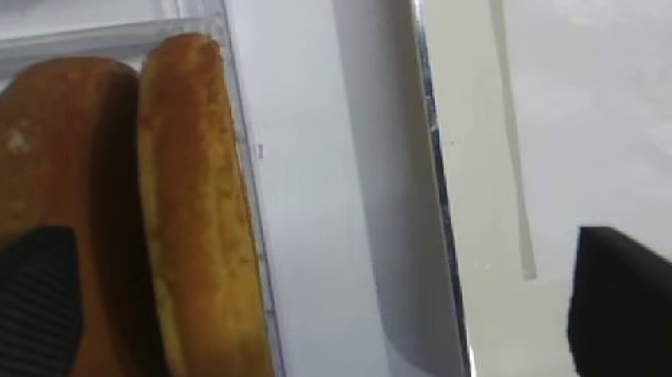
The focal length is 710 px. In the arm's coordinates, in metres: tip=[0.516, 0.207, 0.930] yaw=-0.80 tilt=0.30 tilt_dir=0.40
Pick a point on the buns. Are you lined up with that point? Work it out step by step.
Buns: at (200, 263)
Spot straight below the gripper: (287, 166)
Gap right in the picture ≈ -0.021 m
Gap up in the picture ≈ 0.003 m
Picture right, in the arm's axes = (cos(yaw), sin(yaw)) = (cos(-0.80), sin(-0.80)) = (0.697, -0.717)
Picture up, in the arm's axes = (-sin(yaw), cos(yaw)) = (0.717, 0.697)
Move = gap right · picture right + gap up · picture up = -0.021 · (0.697, -0.717) + 0.003 · (0.717, 0.697) = (-0.012, 0.017) m
Goal = tip + move = (0.516, 0.207) + (-0.012, 0.017) = (0.504, 0.224) m
Length of the move = √((-0.012)² + 0.017²) = 0.021 m
Lined up (within 0.02 m)? 0.021 ≥ 0.02, so no
